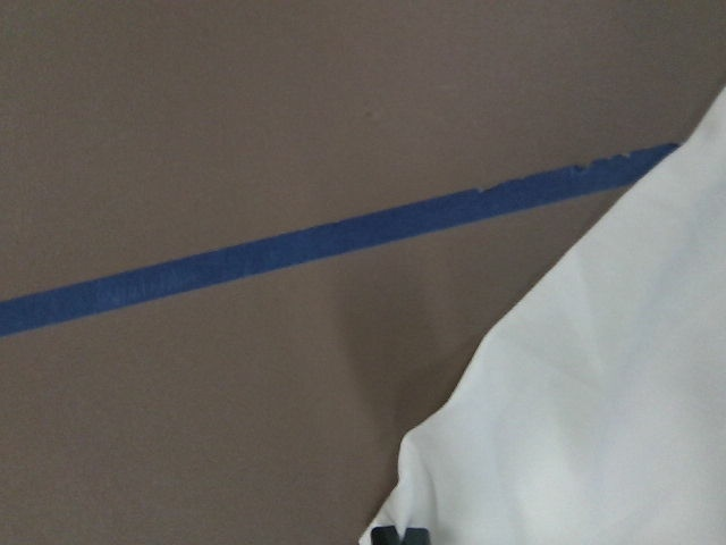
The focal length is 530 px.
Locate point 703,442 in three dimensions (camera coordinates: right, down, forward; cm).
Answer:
(10.8, 5.3, 16.6)

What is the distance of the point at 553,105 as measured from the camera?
0.163 meters

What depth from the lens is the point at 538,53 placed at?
16.2 cm

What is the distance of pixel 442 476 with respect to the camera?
16.0 centimetres

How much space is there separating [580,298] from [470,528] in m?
0.078

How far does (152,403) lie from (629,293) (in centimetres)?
14.9

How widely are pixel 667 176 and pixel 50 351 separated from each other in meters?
0.195

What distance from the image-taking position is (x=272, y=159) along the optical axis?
0.517 ft

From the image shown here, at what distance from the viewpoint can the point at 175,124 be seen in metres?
0.156

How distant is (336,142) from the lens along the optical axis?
0.521 feet

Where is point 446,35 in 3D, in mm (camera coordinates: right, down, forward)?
(25, -73, 160)

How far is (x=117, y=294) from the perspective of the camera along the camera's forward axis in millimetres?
155

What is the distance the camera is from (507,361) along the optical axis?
6.39 inches

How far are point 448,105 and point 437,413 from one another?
0.094 metres

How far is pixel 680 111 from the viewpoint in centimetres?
16.5

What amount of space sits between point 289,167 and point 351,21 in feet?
0.156

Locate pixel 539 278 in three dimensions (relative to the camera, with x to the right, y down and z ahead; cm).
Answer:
(5.5, 0.1, 16.4)

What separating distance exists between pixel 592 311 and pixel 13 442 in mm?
178
